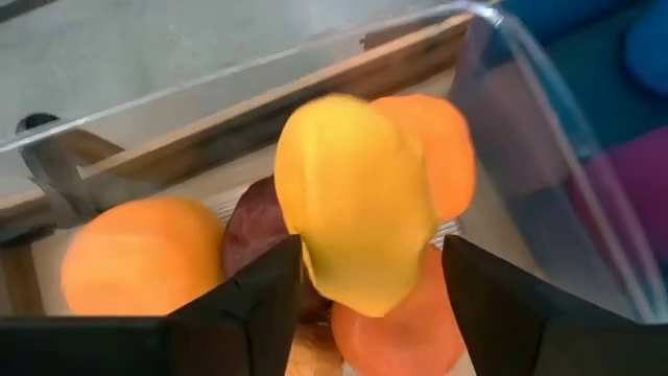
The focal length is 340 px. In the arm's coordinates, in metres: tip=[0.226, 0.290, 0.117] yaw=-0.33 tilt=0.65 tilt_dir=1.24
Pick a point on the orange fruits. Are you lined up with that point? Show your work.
Orange fruits: pixel (141, 256)
Where the gripper would land if lowered vertically: (368, 250)
Gap right in the image ≈ -0.098 m
Gap up in the image ≈ 0.002 m
Image right, in the arm's axes = (cos(yaw), sin(yaw)) = (cos(-0.33), sin(-0.33)) = (0.946, -0.324)
Image up, in the arm's axes = (-sin(yaw), cos(yaw)) = (0.324, 0.946)
Move = gap right * image right + gap up * image up = -0.098 * (0.946, -0.324) + 0.002 * (0.324, 0.946) = (-0.092, 0.034) m
Target = tip + move = (0.226, 0.290) + (-0.092, 0.034) = (0.134, 0.324) m
Distance to move = sqrt((-0.092)^2 + 0.034^2) = 0.098 m
Lined up (within 0.02 m)? 0.098 >= 0.02, so no
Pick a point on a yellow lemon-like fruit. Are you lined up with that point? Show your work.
Yellow lemon-like fruit: pixel (355, 204)
Where the gripper would land if lowered vertically: (368, 250)
Gap right in the image ≈ -0.004 m
Gap up in the image ≈ 0.012 m
Image right, in the arm's axes = (cos(yaw), sin(yaw)) = (cos(-0.33), sin(-0.33)) = (0.946, -0.324)
Image up, in the arm's axes = (-sin(yaw), cos(yaw)) = (0.324, 0.946)
Move = gap right * image right + gap up * image up = -0.004 * (0.946, -0.324) + 0.012 * (0.324, 0.946) = (0.000, 0.013) m
Target = tip + move = (0.226, 0.290) + (0.000, 0.013) = (0.226, 0.303) m
Distance to move = sqrt(0.000^2 + 0.013^2) = 0.013 m
Lined up (within 0.02 m)? 0.013 < 0.02, so yes
